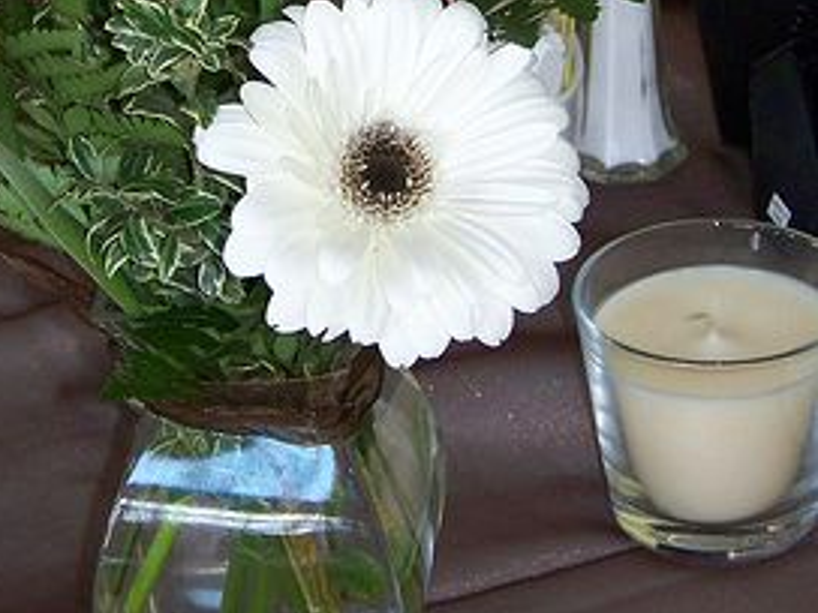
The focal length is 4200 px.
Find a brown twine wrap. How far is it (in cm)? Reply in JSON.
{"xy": [287, 404], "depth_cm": 113.0}
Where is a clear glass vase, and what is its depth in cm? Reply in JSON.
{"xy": [269, 587], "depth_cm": 116.3}
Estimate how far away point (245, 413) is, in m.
1.129
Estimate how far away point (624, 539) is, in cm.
127.2
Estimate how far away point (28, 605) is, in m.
1.259
